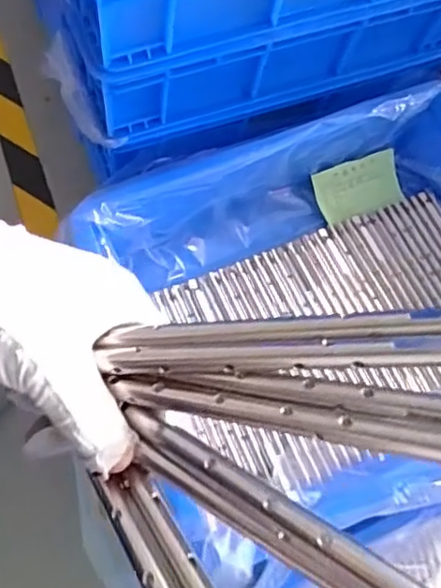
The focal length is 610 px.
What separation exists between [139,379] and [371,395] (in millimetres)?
83

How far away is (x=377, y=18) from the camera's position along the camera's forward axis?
1.711ft

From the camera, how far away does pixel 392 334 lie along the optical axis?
0.21 meters

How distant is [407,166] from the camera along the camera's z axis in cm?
68.3

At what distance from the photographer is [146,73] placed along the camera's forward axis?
466 mm

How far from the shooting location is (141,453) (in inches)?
9.40

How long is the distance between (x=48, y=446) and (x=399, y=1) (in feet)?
1.52

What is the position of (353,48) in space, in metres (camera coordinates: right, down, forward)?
(0.126, -0.235, 0.561)

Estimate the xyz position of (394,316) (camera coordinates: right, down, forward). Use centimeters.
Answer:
(5.7, 0.5, 21.3)

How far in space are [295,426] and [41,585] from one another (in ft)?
1.74

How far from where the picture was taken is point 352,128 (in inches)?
23.20

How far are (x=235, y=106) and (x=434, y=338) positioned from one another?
1.381 ft

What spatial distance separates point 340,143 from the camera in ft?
1.99

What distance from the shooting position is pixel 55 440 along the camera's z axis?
255 millimetres

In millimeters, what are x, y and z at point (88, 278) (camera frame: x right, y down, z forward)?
(-54, -8, 246)

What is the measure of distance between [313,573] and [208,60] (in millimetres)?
391

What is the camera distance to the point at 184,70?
484mm
